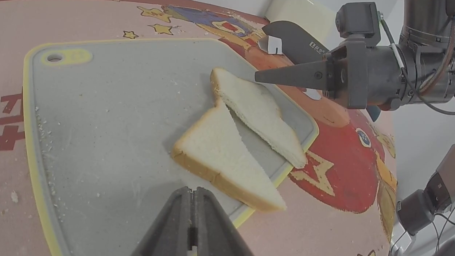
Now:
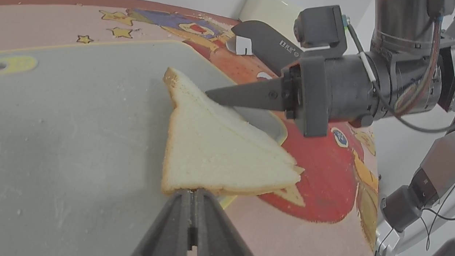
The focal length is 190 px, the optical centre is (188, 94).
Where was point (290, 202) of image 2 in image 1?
[322, 191]
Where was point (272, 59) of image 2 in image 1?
[301, 59]
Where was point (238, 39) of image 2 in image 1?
[270, 39]
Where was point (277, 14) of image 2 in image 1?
[304, 14]
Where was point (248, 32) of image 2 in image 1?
[278, 32]
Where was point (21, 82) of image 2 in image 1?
[80, 74]
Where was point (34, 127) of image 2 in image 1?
[102, 116]
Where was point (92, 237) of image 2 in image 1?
hidden
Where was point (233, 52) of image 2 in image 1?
[265, 51]
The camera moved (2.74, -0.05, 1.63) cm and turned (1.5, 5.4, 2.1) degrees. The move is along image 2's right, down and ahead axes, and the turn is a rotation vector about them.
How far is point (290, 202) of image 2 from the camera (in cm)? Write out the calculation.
In image 1: (322, 191)
Lens distortion: too large to triangulate
Depth by eye ≈ 12.3 cm
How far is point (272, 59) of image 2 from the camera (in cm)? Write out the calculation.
In image 1: (301, 59)
Lens distortion: too large to triangulate
Depth by eye ≈ 34.3 cm
